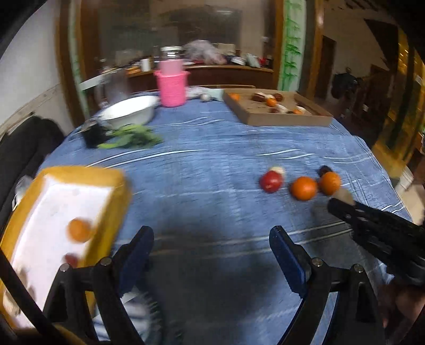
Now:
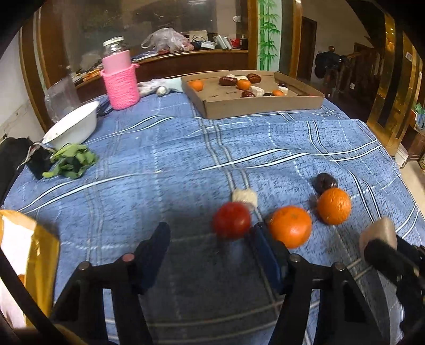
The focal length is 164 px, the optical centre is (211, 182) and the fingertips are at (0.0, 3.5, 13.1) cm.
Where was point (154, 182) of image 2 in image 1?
[221, 157]
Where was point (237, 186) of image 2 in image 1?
[272, 165]
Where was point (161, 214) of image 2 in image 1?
[228, 175]
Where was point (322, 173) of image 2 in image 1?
[323, 166]
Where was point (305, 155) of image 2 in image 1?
[314, 155]
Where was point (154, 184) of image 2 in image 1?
[221, 157]
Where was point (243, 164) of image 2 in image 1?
[274, 156]
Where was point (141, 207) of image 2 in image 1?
[213, 170]
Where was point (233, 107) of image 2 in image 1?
[265, 119]
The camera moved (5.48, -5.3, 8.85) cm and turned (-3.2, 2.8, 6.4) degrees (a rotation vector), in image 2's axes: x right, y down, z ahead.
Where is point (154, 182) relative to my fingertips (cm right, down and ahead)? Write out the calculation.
In image 1: (221, 157)
Lens distortion: small
Corrected for the turn = (221, 157) rotated by (3.2, -2.8, -6.4) degrees = (210, 147)
Parallax in x = 210 - 154 = 56 px
Pixels from centre = 210 - 211 = -1 px
Depth = (focal length · move right - pixels from centre · move ahead) / parallax = (164 · 5.48 - (-1) · 8.85) / 56 = (898.72 - (-8.85)) / 56 = 907.57 / 56 = 16.2 cm
Right of the camera ≈ -5.8 cm
Down from the camera ≈ 0.0 cm
From the fingertips = (right, down, depth) - fingertips = (-5.8, 0.0, 16.2) - (0.0, 3.5, 13.1) = (-5.8, -3.5, 3.1) cm
Is that point where the fingertips would close? no
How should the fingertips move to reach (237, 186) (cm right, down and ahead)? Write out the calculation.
In image 1: (272, 165)
Lens distortion: small
Corrected for the turn = (272, 165) rotated by (3.2, -2.8, -6.4) degrees = (261, 150)
Parallax in y = 150 - 186 = -36 px
Pixels from centre = 150 - 182 = -32 px
Depth = (focal length · move down - pixels from centre · move ahead) / parallax = (164 · (-5.3) - (-32) · 8.85) / (-36) = (-869.2 - (-283.2)) / (-36) = -586 / (-36) = 16.3 cm
Right of the camera = (x - centre x) · depth / focal length = (237 - 211) · 16.3 / 164 = 2.6 cm
Down from the camera = (y - centre y) · depth / focal length = (186 - 182) · 16.3 / 164 = 0.4 cm
From the fingertips = (right, down, depth) - fingertips = (2.6, 0.4, 16.3) - (0.0, 3.5, 13.1) = (2.6, -3.1, 3.2) cm
Is that point where the fingertips would close? no
